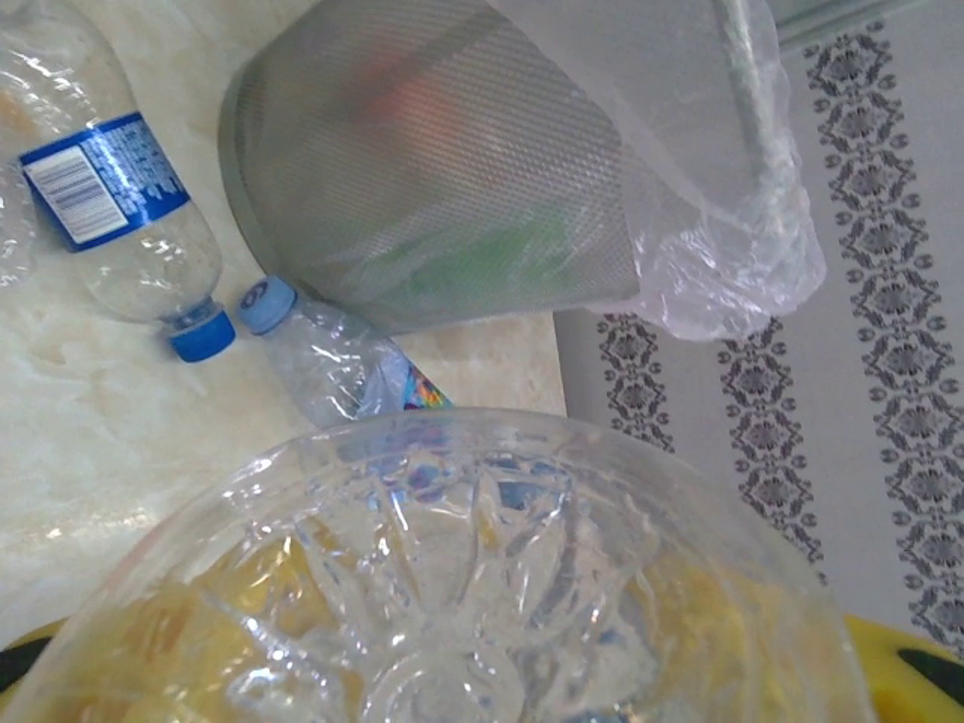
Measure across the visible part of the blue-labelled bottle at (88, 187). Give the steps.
Physical size ≈ 5.2 cm
Edge pixels: (47, 210), (160, 149)
Size in pixels = √((160 − 47)² + (210 − 149)²) = 128 px
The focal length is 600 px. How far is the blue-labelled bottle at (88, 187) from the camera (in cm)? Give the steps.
Distance = focal length × physical size ÷ size in pixels = 600 × 5.2 ÷ 128 = 24.4 cm
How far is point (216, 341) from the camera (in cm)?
29.6
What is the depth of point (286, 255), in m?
0.351
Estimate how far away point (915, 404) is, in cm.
55.6
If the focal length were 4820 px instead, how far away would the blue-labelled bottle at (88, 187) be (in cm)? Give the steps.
Distance = focal length × physical size ÷ size in pixels = 4820 × 5.2 ÷ 128 = 195.8 cm
